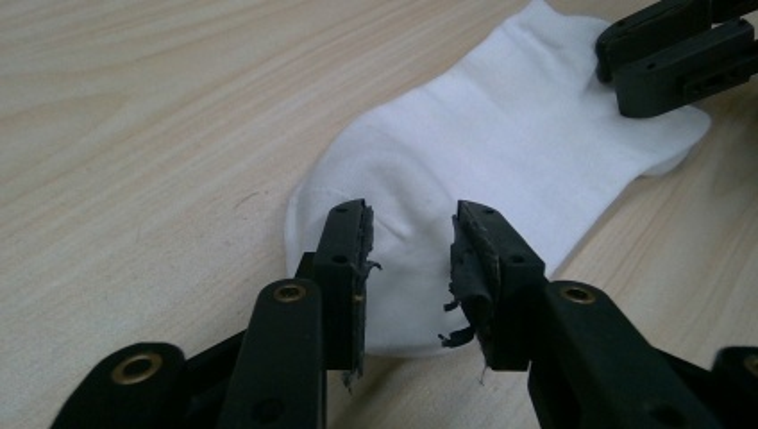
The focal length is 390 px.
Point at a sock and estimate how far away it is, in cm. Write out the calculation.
Location: (499, 134)
Edge pixels: (408, 92), (558, 265)
Size in the image = sqrt((558 - 408)**2 + (265 - 92)**2) = 229 px
Real size ~ 8.1 cm
Depth = focal length * real size / size in the image = 390 * 8.1 / 229 = 13.8 cm
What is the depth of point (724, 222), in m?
0.158
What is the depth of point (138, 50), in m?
0.145
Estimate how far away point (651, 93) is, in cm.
14.8
